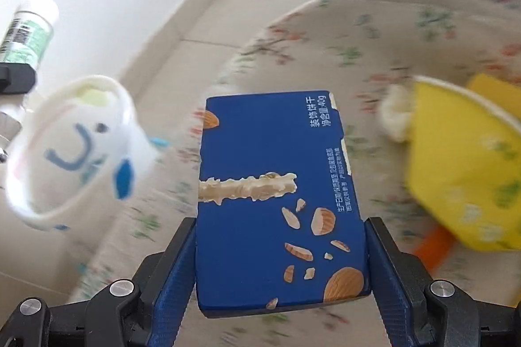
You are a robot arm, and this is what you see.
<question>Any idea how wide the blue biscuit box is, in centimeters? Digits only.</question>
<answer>6.2</answer>
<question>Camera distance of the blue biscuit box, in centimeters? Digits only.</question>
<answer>10.8</answer>
